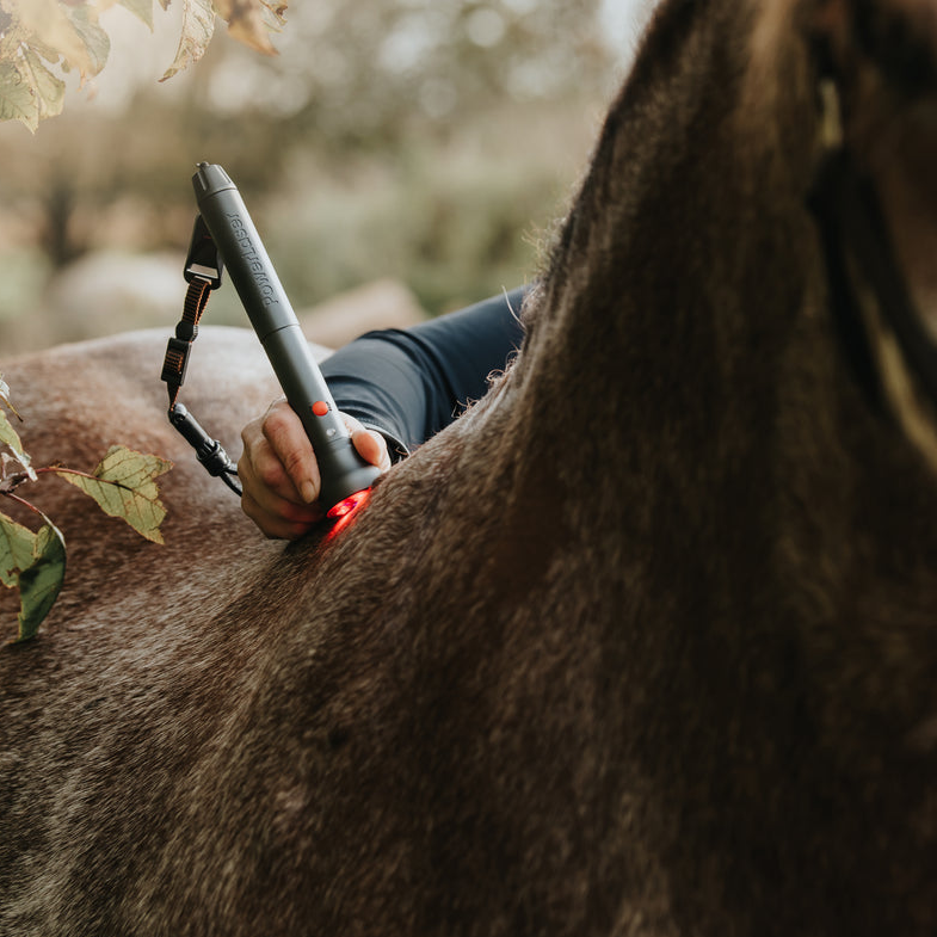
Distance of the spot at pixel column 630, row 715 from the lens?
64.4 centimeters

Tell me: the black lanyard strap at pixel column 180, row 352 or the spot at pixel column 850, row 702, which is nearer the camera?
the spot at pixel column 850, row 702

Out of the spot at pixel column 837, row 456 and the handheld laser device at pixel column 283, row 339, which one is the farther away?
the handheld laser device at pixel column 283, row 339

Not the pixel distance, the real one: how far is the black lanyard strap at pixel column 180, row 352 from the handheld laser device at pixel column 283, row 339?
8.9 centimeters

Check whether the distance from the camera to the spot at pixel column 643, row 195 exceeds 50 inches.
no

